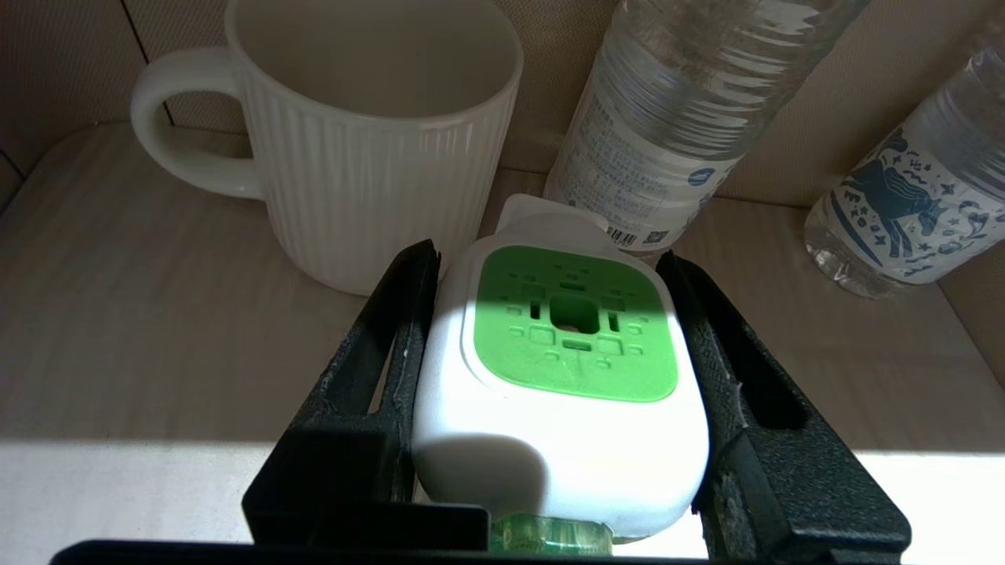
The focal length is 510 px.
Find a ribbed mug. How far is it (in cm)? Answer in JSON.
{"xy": [369, 141], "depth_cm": 15.1}
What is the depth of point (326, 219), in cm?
17.9
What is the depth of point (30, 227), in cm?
20.7
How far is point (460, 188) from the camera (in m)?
0.183
